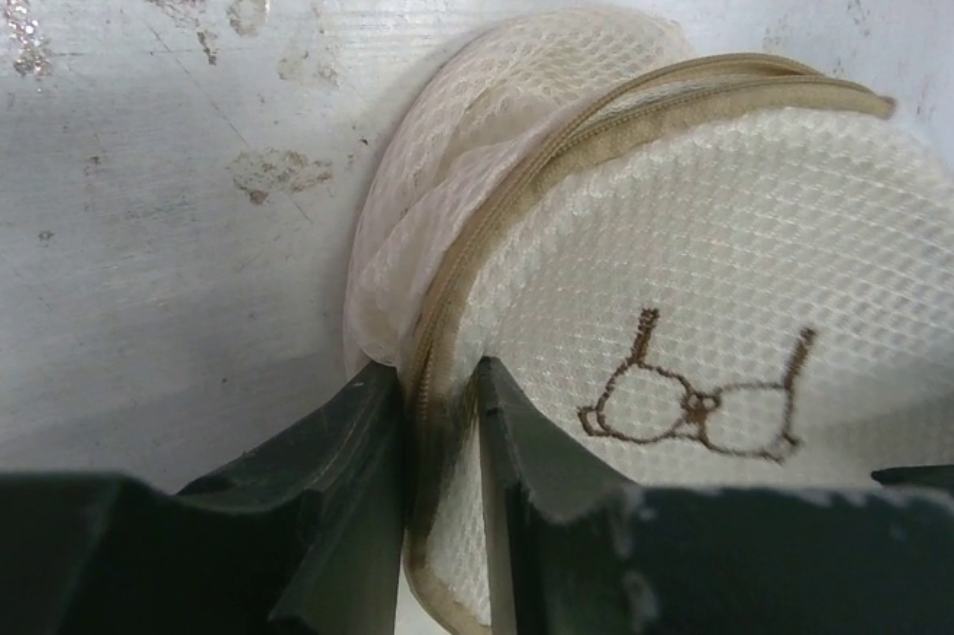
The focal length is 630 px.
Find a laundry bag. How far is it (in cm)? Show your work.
Position in the image: (663, 223)
Endpoints: (390, 365), (947, 170)
Size in the image = sqrt((947 - 390)^2 + (365 - 170)^2) = 590 px
Real size: about 13.0 cm
Depth = focal length * real size / size in the image = 630 * 13.0 / 590 = 13.9 cm
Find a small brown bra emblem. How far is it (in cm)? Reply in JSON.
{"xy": [766, 393], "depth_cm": 15.4}
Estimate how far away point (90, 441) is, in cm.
12.1
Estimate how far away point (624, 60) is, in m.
0.166
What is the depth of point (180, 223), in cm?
12.3
